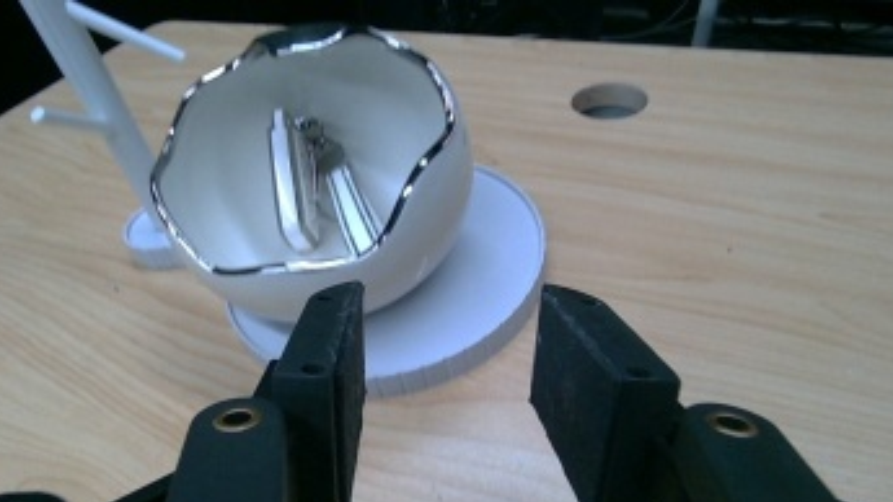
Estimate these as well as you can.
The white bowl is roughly 122 mm across.
